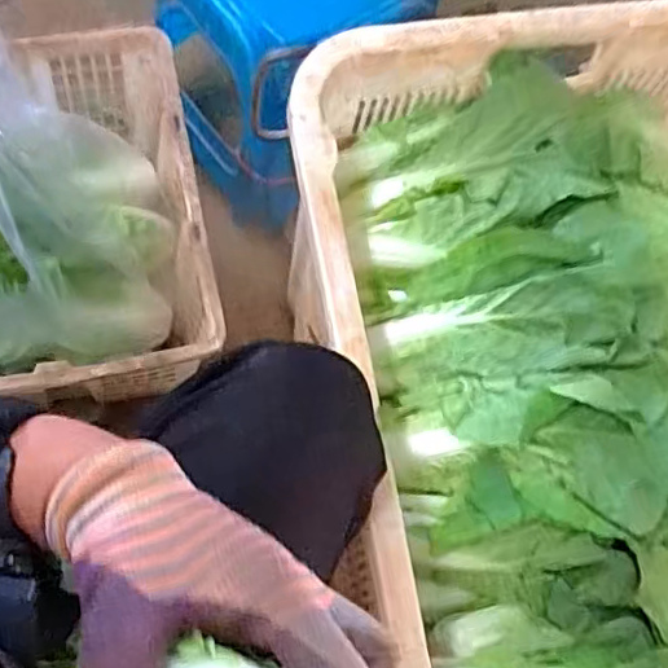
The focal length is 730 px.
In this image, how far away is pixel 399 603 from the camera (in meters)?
0.49

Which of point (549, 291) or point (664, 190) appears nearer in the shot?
point (549, 291)

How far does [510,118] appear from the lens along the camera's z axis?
0.73 m

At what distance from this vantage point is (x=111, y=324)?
73.7cm

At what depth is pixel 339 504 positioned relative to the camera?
19.26 inches

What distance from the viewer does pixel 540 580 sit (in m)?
0.58

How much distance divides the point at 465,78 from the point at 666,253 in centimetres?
22.9

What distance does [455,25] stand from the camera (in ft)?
2.27

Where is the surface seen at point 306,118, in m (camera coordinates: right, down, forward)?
(-0.029, -0.161, 0.636)

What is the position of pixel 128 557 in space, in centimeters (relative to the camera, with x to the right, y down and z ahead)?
(-6.8, 7.4, 22.7)

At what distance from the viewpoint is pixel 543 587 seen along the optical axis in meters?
0.58

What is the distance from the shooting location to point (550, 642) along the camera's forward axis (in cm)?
57.7

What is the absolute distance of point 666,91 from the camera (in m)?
0.81

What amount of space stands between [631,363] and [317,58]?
0.35 metres

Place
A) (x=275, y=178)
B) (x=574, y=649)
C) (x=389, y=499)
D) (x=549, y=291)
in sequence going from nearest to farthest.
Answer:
(x=389, y=499) < (x=574, y=649) < (x=549, y=291) < (x=275, y=178)

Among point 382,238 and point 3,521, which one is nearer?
point 3,521

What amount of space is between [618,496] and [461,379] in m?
0.15

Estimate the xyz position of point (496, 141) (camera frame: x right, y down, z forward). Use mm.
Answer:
(132, -155, 726)

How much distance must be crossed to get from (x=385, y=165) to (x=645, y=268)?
23.9cm

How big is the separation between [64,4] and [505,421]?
3.030 ft

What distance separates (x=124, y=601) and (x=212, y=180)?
2.645 feet

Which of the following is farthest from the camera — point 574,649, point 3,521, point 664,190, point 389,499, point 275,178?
point 275,178

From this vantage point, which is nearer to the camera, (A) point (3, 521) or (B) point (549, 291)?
(A) point (3, 521)
